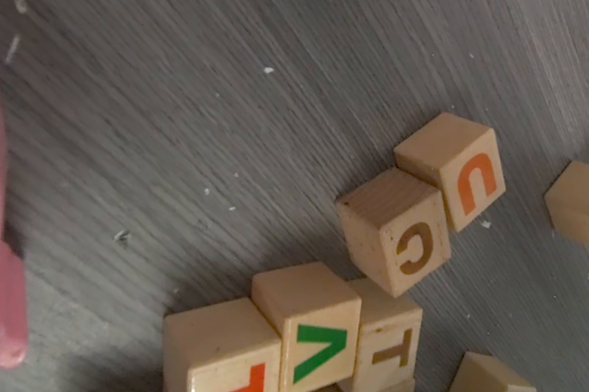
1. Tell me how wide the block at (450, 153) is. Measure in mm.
About 38 mm
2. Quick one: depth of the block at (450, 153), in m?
About 0.186 m
